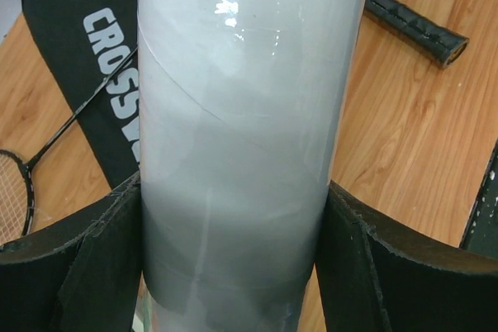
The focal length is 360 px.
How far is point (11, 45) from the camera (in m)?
0.588
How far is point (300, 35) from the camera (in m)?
0.082
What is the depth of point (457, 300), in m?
0.052
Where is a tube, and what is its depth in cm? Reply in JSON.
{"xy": [250, 1], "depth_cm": 7.8}
